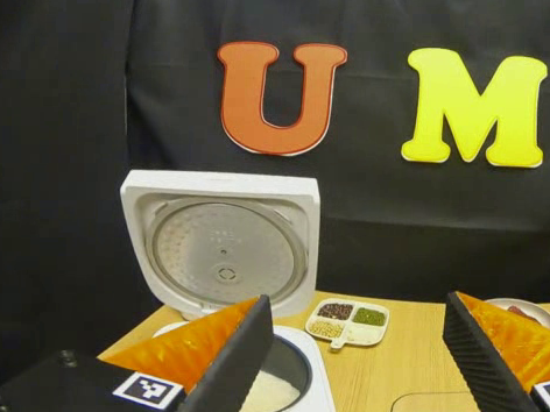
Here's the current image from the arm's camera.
Point (548, 357) from the pale wooden worktop at (375, 403), distance? A rough figure will do. Answer: 49 centimeters
closer to camera: the pale wooden worktop at (375, 403) or point (339, 168)? Answer: the pale wooden worktop at (375, 403)
what is distance of point (376, 142) to the camera
A rough figure will do. Answer: 79 centimeters
I need to know if point (305, 246) is closer than 80 centimeters to the camera. Answer: yep
